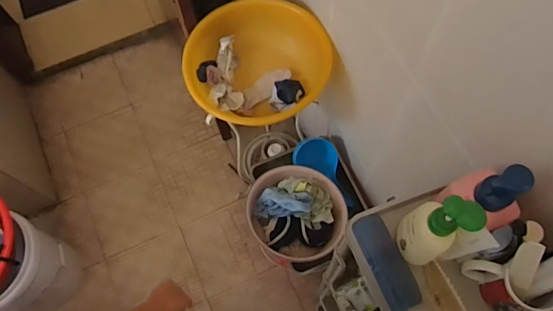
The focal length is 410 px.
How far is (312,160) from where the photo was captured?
127.3 cm

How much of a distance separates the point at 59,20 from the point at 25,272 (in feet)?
4.43

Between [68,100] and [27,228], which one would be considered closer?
[27,228]

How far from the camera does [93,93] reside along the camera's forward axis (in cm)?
190.0

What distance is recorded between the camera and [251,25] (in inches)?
44.20

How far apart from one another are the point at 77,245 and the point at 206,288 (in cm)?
56.5

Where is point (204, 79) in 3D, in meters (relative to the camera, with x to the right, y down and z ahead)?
(-0.188, -0.195, 1.093)

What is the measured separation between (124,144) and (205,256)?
61.2cm

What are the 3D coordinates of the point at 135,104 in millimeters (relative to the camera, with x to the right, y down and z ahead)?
(-627, -221, 1847)

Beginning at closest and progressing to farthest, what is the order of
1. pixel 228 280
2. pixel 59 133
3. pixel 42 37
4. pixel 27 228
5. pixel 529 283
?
pixel 529 283
pixel 27 228
pixel 228 280
pixel 59 133
pixel 42 37

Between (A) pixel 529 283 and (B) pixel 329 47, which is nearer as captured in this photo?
(A) pixel 529 283

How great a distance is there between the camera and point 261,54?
114.9 cm

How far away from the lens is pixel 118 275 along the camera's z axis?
1.54m

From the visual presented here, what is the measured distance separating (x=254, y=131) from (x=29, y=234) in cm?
89.7

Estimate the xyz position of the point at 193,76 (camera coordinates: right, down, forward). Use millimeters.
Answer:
(-209, -197, 1055)

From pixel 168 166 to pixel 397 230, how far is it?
4.157ft

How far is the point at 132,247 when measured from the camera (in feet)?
5.21

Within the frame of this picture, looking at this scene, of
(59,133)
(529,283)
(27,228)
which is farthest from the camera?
(59,133)

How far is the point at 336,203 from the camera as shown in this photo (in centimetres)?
120.6

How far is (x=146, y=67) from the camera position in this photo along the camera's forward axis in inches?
75.71

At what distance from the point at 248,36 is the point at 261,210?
1.606 ft

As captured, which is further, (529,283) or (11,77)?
(11,77)

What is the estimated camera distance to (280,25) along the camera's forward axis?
1.10 meters
